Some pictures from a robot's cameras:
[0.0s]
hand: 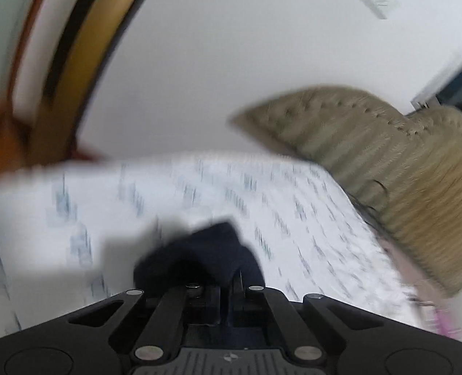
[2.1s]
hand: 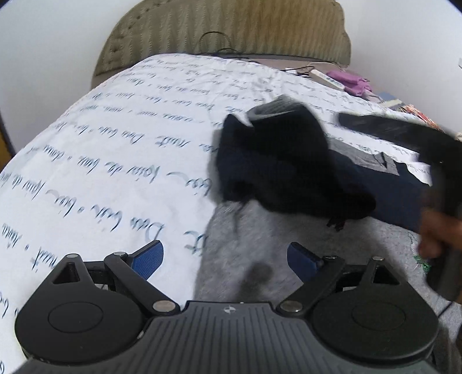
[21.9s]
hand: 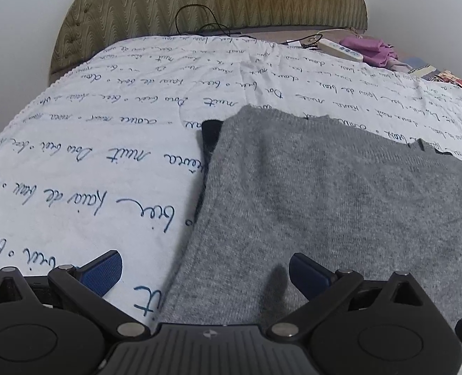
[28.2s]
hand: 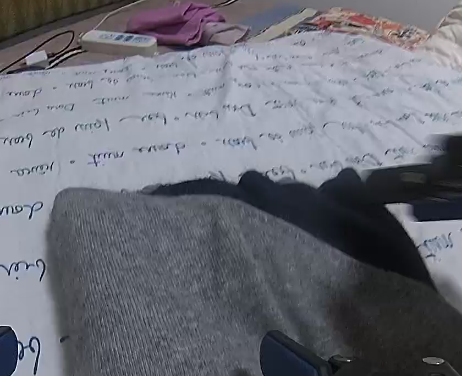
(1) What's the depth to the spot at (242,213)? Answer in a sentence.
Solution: That's 236 mm.
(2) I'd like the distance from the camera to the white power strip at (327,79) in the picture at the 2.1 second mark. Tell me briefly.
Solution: Around 828 mm.
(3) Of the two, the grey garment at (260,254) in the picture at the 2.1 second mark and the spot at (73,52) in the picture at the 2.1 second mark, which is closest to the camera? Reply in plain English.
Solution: the grey garment at (260,254) in the picture at the 2.1 second mark
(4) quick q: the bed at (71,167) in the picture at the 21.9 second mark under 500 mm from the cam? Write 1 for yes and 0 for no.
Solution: 1
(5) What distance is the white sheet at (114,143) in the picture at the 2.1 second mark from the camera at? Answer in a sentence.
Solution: The camera is 261 mm from the white sheet at (114,143) in the picture at the 2.1 second mark.
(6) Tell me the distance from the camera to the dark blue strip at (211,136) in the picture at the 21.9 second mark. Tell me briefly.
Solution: About 244 mm from the camera.
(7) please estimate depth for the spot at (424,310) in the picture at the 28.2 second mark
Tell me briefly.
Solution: About 190 mm.
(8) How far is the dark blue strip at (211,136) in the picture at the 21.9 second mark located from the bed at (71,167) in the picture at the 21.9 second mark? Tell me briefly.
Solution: Somewhere around 143 mm.
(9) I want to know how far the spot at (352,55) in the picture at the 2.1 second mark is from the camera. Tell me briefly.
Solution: 1669 mm from the camera.
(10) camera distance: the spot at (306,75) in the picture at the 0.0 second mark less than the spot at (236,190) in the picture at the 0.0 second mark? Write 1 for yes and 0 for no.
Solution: 0
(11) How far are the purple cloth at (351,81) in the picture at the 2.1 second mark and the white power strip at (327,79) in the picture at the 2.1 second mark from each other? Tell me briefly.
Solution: About 145 mm.
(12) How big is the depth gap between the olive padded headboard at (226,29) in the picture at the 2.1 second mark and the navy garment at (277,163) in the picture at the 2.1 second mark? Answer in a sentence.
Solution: The gap is 561 mm.
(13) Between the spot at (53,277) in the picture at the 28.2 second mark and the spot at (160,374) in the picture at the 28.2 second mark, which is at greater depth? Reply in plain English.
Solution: The spot at (53,277) in the picture at the 28.2 second mark, by depth.
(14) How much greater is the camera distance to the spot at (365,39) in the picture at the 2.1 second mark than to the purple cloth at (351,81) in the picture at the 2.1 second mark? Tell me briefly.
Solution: Something like 622 mm.
